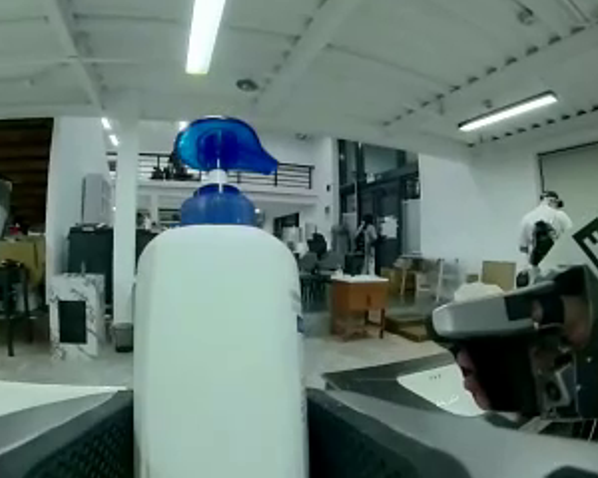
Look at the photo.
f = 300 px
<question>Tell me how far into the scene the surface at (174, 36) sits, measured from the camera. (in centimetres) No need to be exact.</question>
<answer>217 cm</answer>
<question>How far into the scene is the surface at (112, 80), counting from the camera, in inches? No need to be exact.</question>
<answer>105 in</answer>
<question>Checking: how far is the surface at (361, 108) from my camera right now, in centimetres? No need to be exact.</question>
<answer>389 cm</answer>
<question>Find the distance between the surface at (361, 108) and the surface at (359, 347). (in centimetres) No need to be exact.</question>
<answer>300 cm</answer>
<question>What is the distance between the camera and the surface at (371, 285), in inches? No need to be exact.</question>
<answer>153 in</answer>
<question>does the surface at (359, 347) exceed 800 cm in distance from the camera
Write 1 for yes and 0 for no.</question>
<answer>0</answer>
